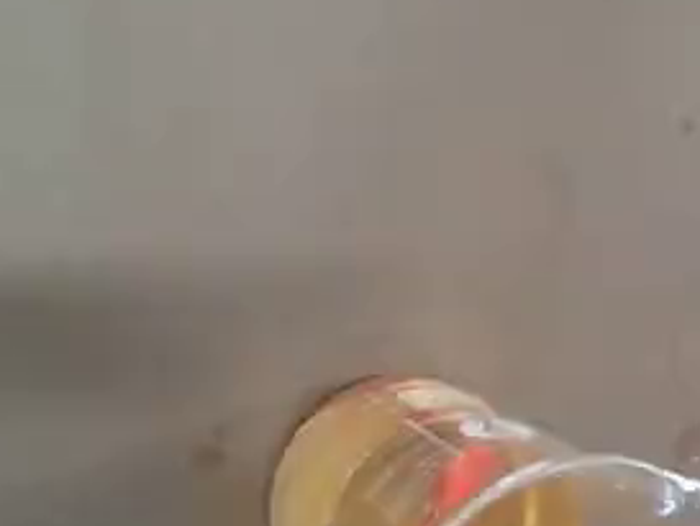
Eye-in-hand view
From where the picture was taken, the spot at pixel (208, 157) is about 0.246 metres away.
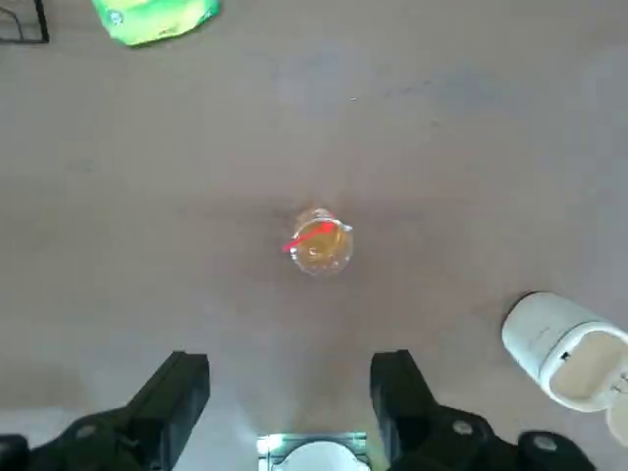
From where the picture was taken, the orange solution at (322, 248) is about 0.533 metres away.
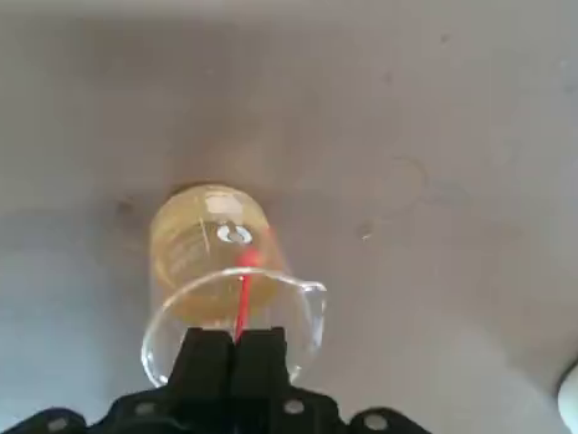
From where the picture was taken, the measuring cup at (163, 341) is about 0.207 metres away.
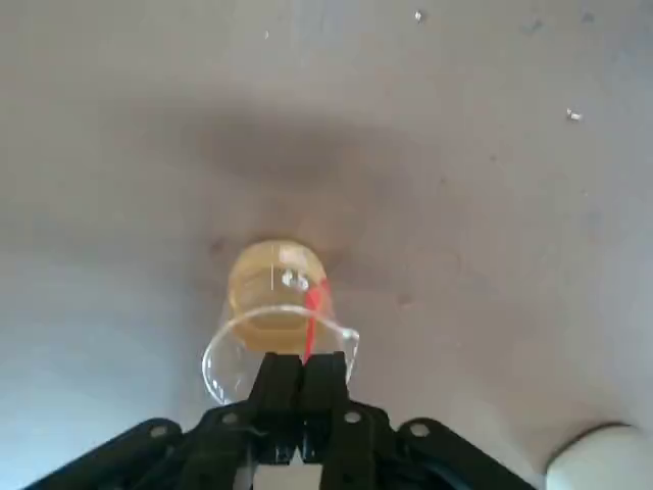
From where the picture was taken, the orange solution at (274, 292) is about 0.214 metres away.
